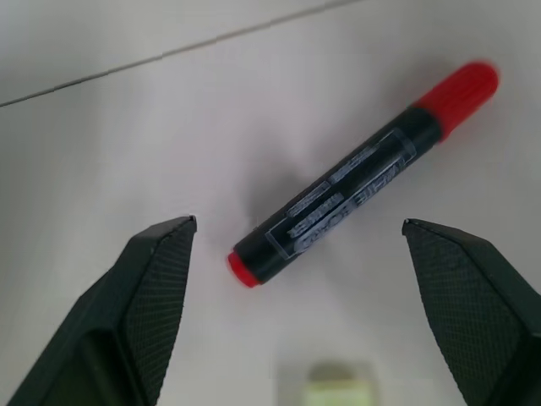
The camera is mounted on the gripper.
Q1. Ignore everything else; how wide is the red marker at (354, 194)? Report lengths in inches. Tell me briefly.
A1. The span of the red marker at (354, 194) from edge to edge is 0.7 in.

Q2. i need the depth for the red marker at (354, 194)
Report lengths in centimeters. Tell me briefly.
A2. The estimated depth of the red marker at (354, 194) from the camera is 11.9 cm.

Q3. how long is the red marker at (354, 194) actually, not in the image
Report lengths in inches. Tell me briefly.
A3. Along its longest axis, the red marker at (354, 194) measures 4.8 in.

